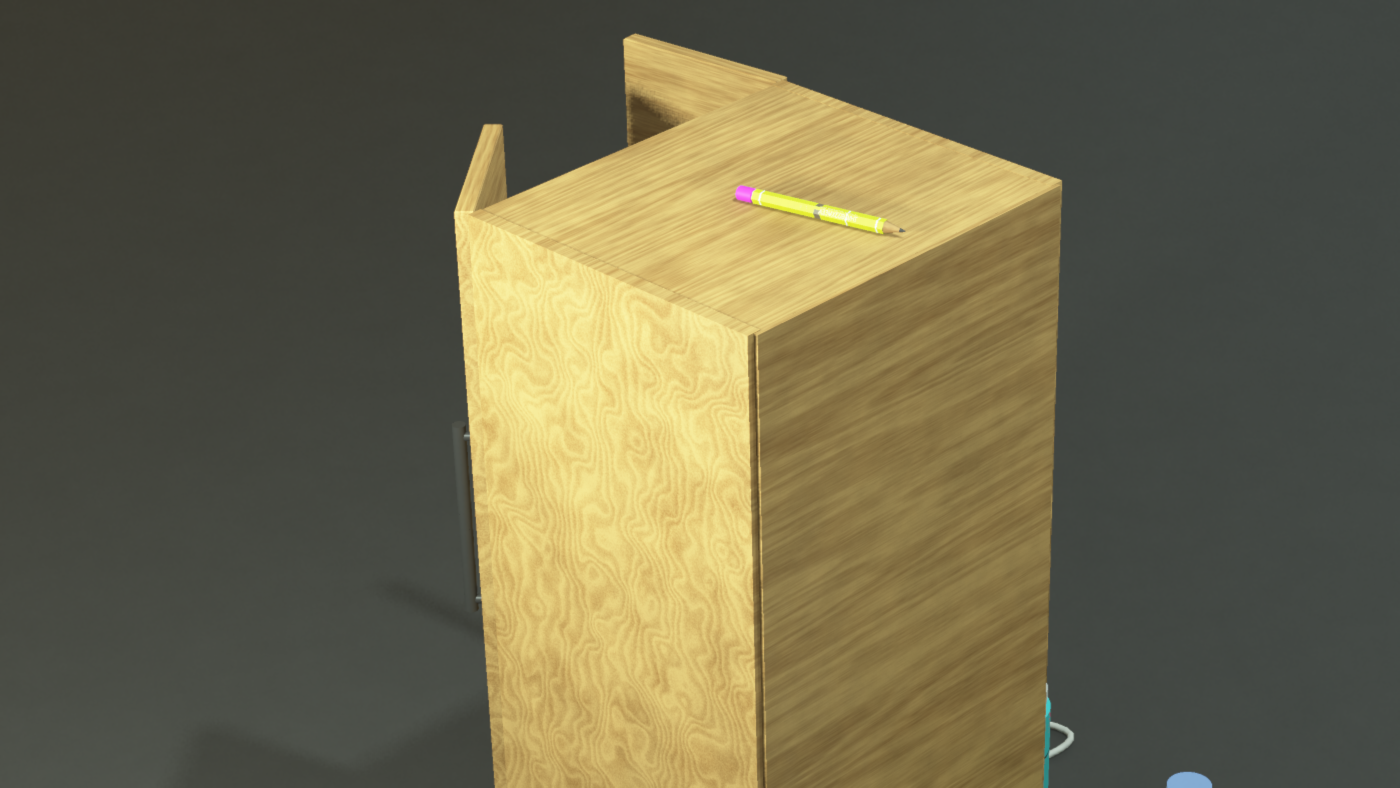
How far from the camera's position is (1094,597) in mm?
2973

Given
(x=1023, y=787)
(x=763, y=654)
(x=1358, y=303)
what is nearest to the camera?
(x=763, y=654)

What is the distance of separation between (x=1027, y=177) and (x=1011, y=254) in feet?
0.209

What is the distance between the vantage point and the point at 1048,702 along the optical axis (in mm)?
2584

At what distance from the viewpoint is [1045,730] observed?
257.5 centimetres

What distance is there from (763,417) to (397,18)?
2.309 meters

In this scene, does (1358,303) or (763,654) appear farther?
(1358,303)

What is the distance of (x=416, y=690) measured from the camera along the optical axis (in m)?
2.867

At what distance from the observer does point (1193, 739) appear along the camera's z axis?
2.767 metres

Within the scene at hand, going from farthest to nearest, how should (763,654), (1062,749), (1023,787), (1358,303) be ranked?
(1358,303) → (1062,749) → (1023,787) → (763,654)

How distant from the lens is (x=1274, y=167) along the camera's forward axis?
3.798m

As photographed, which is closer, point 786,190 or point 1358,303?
point 786,190

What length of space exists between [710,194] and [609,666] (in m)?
0.350

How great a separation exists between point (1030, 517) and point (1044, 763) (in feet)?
1.045

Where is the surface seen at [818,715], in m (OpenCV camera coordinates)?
(0.084, 0.227, 2.242)

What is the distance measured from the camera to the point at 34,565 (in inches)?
121.03

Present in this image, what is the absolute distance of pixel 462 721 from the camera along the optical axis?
2.822 metres

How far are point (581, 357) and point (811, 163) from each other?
0.235m

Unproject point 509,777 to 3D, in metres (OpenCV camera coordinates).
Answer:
(-0.147, 0.296, 2.452)

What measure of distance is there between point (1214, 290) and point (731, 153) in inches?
52.48

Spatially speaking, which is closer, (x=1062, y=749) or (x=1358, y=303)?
(x=1062, y=749)

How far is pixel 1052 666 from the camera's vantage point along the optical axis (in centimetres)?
287.3

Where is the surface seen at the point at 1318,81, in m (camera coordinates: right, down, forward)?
(0.782, -0.395, 4.020)
